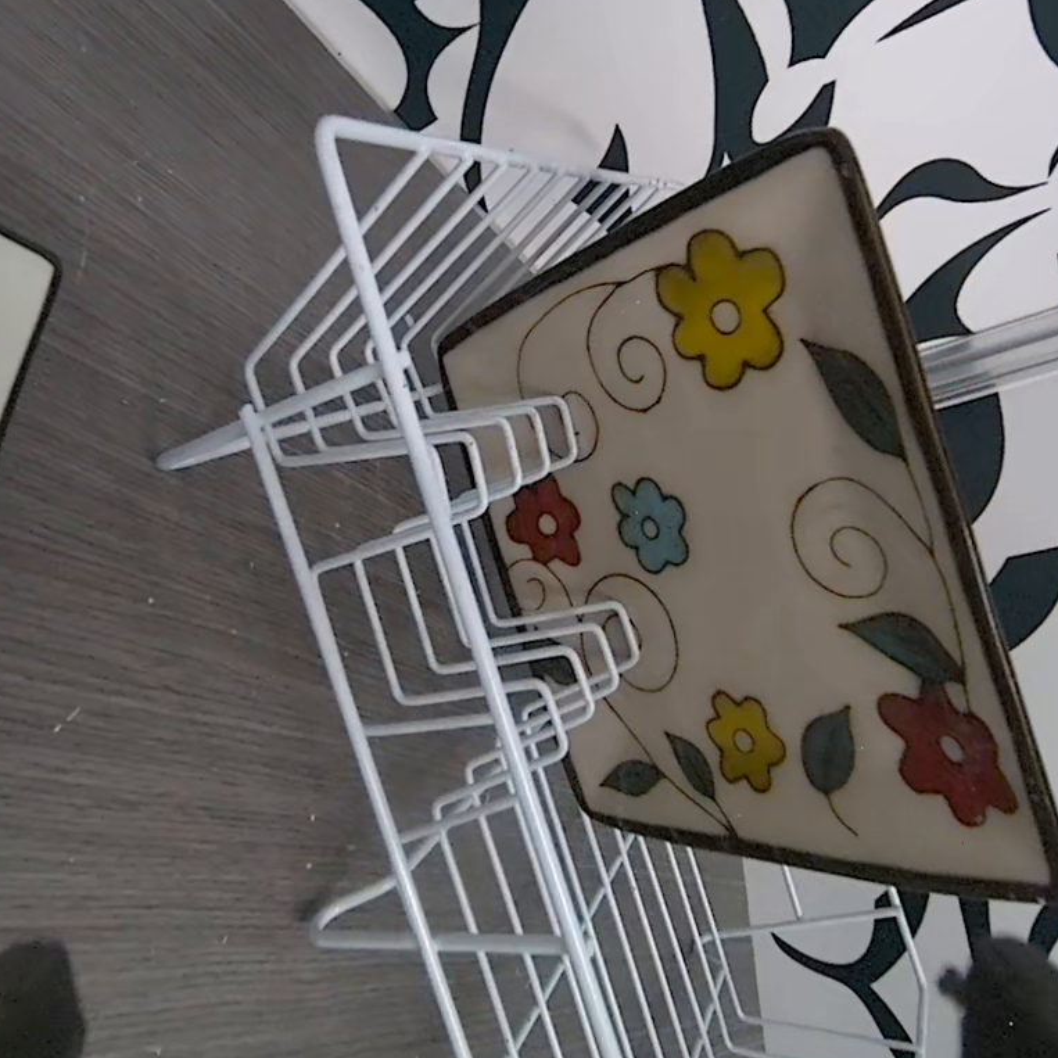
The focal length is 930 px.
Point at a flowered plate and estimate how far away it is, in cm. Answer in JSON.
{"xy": [809, 727], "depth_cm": 31.3}
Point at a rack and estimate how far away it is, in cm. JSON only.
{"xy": [577, 964], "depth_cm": 22.6}
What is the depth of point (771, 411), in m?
0.293
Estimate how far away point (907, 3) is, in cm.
48.9
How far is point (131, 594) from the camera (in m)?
0.276
